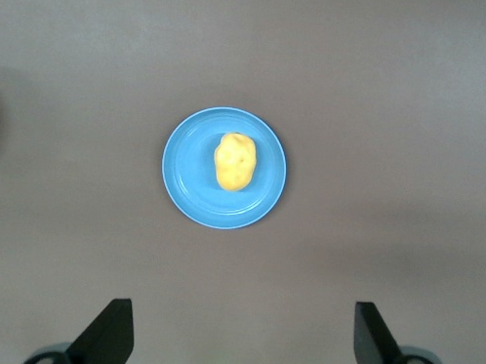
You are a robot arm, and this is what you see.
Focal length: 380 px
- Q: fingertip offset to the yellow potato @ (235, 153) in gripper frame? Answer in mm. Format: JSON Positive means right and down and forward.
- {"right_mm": -40, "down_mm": -40, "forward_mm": 413}
